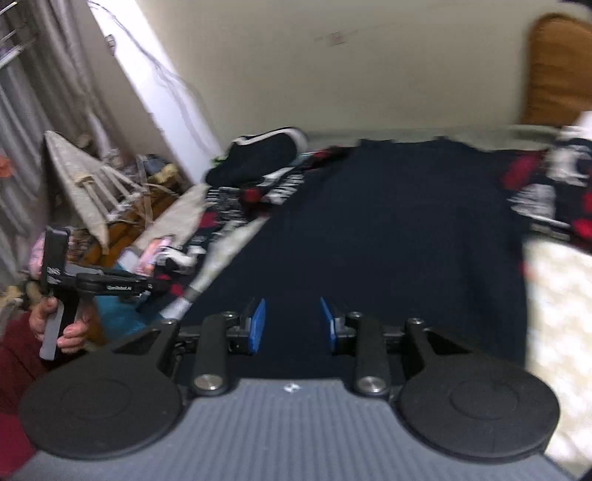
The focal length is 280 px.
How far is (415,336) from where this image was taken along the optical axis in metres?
0.077

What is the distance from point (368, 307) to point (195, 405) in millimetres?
163

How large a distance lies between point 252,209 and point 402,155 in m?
0.221

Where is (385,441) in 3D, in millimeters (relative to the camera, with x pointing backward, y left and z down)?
(-42, -18, 38)

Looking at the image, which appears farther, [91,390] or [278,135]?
[278,135]

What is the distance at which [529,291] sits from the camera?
0.443 ft

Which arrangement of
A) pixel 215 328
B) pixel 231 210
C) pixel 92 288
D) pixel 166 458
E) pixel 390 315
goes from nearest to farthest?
pixel 166 458, pixel 215 328, pixel 390 315, pixel 92 288, pixel 231 210

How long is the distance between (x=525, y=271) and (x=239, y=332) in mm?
190

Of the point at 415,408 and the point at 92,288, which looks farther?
the point at 92,288

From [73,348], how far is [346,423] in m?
0.380

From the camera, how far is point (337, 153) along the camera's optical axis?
0.421 meters

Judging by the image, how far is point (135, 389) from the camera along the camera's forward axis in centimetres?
5.2

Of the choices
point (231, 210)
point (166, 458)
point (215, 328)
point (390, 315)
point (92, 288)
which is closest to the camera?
point (166, 458)

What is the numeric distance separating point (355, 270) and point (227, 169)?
337mm

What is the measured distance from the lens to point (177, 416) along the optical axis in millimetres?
47

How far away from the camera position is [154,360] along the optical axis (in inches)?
2.52

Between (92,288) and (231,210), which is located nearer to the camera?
(92,288)

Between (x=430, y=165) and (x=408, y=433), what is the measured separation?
30.5 cm

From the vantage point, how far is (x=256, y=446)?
4.2 centimetres

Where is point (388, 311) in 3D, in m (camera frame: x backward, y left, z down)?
(-0.184, -0.065, 0.047)

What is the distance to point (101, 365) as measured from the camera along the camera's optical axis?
0.057 meters

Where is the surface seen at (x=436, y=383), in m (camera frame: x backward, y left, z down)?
(-0.057, -0.035, 0.035)

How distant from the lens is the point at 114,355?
63mm
